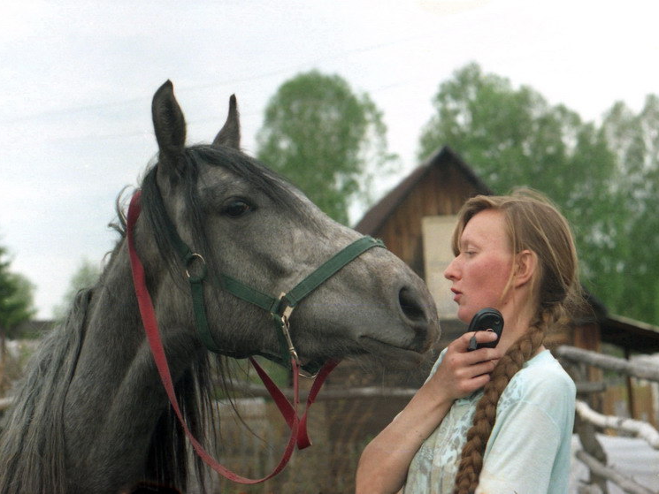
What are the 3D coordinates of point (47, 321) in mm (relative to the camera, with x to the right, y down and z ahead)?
(-1256, 331, 2997)

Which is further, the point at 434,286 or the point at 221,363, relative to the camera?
the point at 434,286

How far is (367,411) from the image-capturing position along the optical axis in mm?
5959

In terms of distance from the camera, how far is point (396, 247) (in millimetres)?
15770

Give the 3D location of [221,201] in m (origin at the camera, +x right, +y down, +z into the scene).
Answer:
(-0.35, -0.15, 2.16)

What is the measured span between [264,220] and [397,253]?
13.5m

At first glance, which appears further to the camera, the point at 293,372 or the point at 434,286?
the point at 434,286

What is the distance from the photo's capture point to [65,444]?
2.21 meters

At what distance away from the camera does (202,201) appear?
217 centimetres

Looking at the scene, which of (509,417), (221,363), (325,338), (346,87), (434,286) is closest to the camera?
(509,417)

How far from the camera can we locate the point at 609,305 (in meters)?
30.8

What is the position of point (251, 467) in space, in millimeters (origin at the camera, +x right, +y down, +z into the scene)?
(-660, 1874, 5692)

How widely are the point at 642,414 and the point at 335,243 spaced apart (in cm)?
2274

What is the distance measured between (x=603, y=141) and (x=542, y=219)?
2991 centimetres

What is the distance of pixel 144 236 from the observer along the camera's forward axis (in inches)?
89.6

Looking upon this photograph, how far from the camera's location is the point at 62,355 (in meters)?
2.39

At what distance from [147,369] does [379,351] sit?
2.53ft

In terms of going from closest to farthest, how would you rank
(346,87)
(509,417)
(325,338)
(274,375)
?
(509,417) < (325,338) < (274,375) < (346,87)

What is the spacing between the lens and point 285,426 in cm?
600

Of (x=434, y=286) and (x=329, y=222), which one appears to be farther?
(x=434, y=286)

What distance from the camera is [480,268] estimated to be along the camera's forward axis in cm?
167

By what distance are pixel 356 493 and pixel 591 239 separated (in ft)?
93.0

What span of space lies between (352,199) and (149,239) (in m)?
24.4
